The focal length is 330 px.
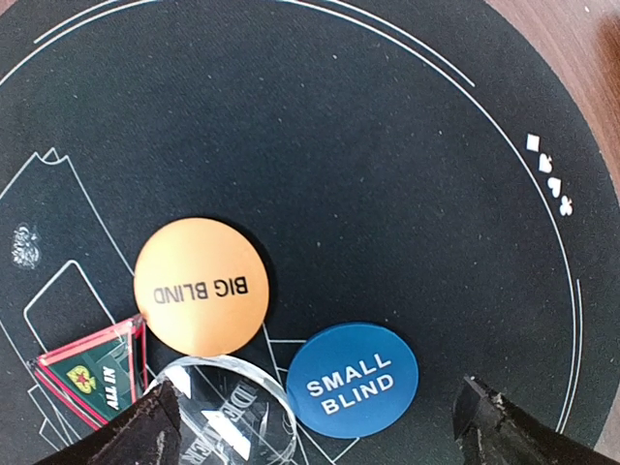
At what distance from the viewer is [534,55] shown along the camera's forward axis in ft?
0.373

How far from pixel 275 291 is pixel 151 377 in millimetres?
61

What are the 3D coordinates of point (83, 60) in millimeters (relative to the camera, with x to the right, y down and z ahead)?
(-98, -72, 102)

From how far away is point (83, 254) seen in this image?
10.5 centimetres

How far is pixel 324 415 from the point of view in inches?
4.26

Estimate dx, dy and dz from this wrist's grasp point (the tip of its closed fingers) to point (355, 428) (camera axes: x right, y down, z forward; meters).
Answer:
(0.014, 0.021, 0.017)

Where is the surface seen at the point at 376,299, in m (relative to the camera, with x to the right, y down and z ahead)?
(0.021, 0.024, 0.112)

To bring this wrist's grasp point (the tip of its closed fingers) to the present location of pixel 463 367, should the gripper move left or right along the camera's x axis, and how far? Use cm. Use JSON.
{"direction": "right", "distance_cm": 5.8}

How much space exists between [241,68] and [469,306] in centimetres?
12.2

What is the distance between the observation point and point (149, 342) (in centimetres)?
10.7

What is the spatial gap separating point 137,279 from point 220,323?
0.033 metres

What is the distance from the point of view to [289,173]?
0.109 m

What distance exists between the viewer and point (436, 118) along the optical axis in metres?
0.111

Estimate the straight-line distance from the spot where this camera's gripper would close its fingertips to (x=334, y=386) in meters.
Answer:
0.017

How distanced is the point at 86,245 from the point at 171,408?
0.068 meters

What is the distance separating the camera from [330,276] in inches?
4.35

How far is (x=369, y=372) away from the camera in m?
0.109

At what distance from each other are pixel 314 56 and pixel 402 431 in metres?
0.150

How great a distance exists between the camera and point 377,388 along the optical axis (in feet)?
0.358

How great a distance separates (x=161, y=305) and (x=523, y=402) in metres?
0.161

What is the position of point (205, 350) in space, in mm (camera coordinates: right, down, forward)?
(-38, 42, 105)

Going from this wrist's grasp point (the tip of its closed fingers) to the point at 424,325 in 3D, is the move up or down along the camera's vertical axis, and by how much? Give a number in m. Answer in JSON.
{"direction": "up", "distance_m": 0.019}
